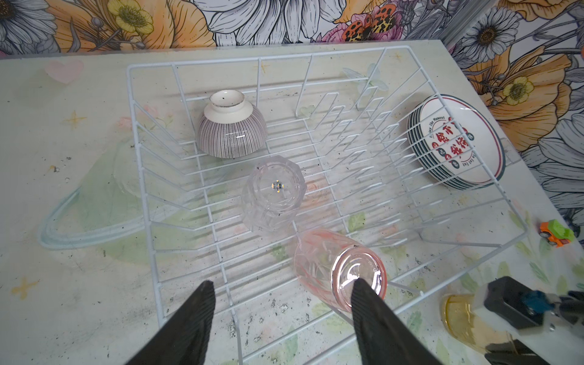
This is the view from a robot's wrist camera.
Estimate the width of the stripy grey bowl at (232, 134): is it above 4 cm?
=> Yes.
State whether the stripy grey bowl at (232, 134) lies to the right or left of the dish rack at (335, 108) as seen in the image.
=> left
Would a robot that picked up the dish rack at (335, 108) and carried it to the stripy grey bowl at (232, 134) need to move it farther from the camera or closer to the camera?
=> closer
